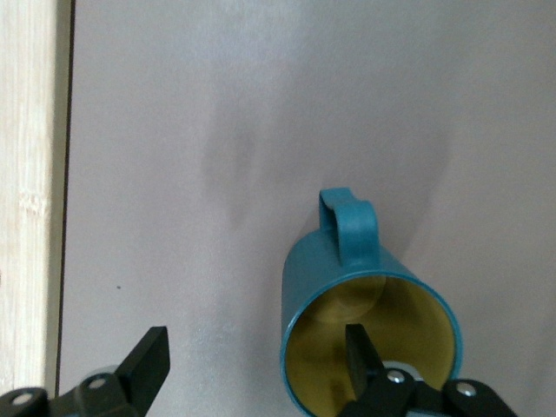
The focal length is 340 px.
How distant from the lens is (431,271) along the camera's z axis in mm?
237

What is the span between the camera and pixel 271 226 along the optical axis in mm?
229

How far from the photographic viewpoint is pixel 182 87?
0.697ft

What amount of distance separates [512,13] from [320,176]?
0.506 ft

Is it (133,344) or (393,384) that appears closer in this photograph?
(393,384)

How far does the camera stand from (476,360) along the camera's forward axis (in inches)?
9.69

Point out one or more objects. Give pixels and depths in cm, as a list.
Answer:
- cup [369,314]: 22.5 cm

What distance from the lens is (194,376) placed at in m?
0.250

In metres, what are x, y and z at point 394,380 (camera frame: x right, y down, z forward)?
(0.036, 0.053, 0.104)

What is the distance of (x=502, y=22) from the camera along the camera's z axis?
0.206m

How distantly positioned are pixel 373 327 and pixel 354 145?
11.8 centimetres

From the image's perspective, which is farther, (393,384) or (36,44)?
(36,44)

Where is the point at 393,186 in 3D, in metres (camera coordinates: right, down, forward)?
(0.077, -0.016, 0.226)

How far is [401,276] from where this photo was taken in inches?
5.33

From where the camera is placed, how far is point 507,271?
23.4 centimetres

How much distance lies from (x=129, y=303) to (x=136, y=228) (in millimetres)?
56

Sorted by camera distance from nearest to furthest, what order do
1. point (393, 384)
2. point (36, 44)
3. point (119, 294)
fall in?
point (393, 384)
point (36, 44)
point (119, 294)

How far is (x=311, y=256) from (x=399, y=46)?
0.468 feet
